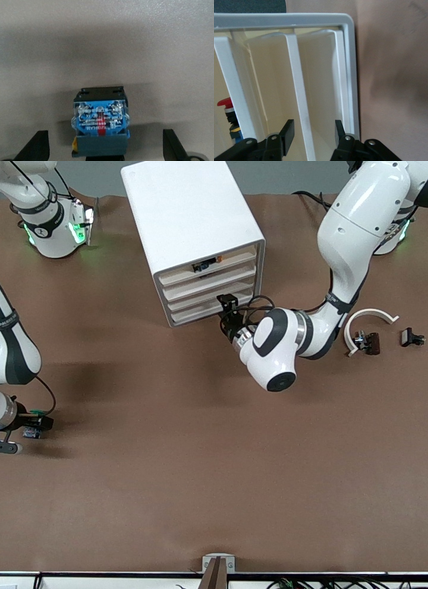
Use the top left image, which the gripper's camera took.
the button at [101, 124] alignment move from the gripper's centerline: 0.1 cm to the left, then 2.4 cm up
